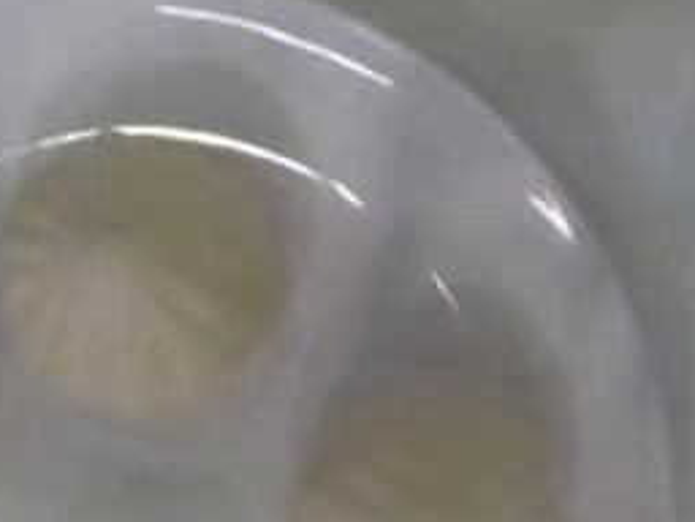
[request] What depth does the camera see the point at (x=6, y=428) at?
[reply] Roughly 27.8 cm
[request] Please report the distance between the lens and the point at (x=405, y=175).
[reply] Roughly 28.6 cm
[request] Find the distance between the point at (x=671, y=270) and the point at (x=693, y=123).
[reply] Roughly 5.2 cm
